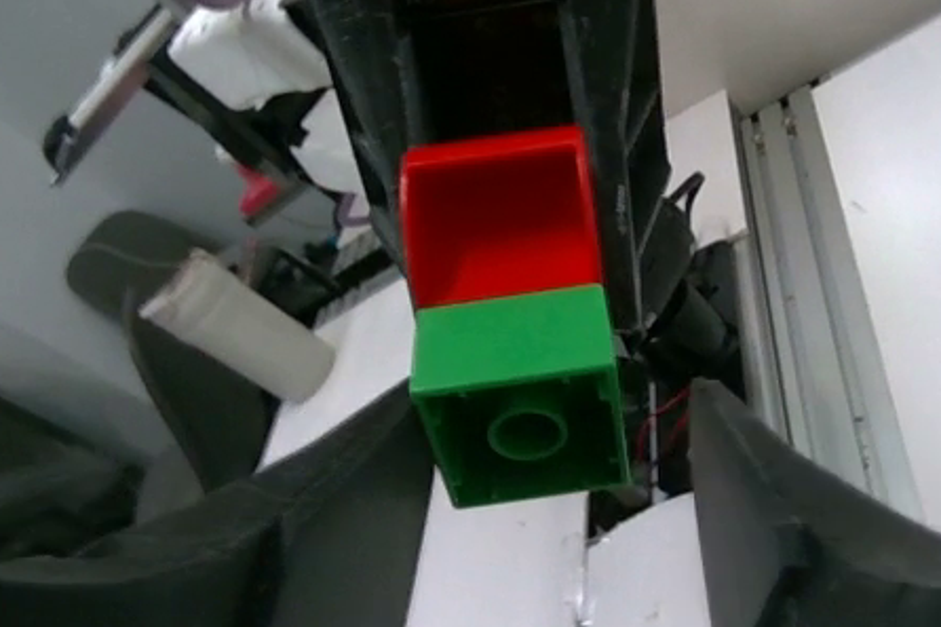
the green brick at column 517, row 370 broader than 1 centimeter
Yes

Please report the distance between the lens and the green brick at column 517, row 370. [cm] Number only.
12.5

